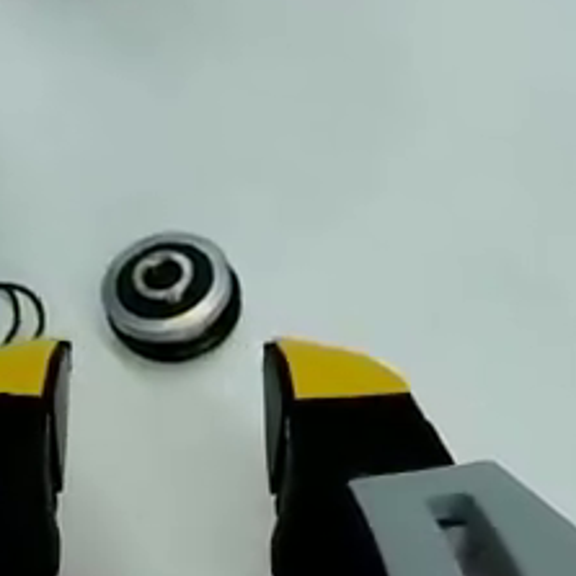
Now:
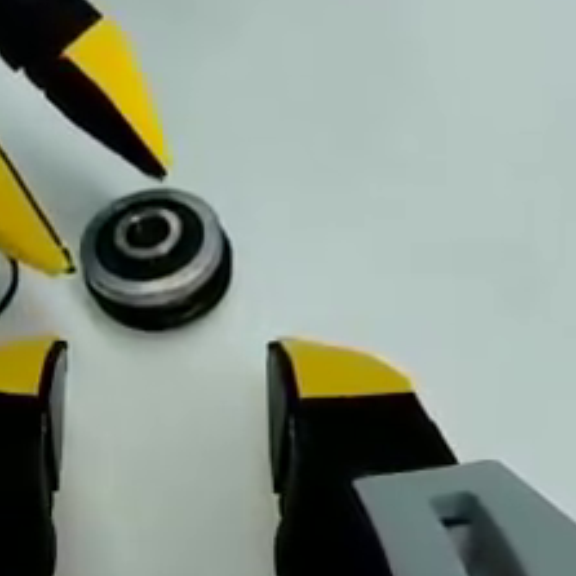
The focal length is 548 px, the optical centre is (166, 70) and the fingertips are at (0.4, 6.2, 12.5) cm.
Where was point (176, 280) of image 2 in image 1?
[191, 317]
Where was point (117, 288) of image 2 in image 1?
[137, 326]
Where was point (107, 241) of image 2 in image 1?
[126, 284]
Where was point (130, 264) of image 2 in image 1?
[148, 304]
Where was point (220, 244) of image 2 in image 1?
[229, 281]
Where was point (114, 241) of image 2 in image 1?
[133, 283]
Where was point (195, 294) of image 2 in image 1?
[208, 329]
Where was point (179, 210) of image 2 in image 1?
[190, 253]
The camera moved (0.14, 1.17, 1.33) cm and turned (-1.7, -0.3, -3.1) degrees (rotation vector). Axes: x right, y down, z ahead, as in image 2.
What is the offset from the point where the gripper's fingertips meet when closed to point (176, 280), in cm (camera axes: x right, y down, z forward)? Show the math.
Match in image 1: (191, 317)
Lens distortion: too large to triangulate
Depth ≈ 13.8 cm
Right of the camera ≈ 0.3 cm
Down from the camera ≈ 5.6 cm
From the fingertips = (right, down, depth) - fingertips = (0.3, 5.6, 13.8) - (0.4, 6.2, 12.5) = (-0.1, -0.6, 1.3) cm
Between the fingers? maybe
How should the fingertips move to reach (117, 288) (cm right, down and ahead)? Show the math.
Match in image 1: (137, 326)
Lens distortion: too large to triangulate
Depth ≈ 13.9 cm
Right of the camera ≈ -1.3 cm
Down from the camera ≈ 5.8 cm
From the fingertips = (right, down, depth) - fingertips = (-1.3, 5.8, 13.9) - (0.4, 6.2, 12.5) = (-1.7, -0.4, 1.4) cm
Between the fingers? maybe
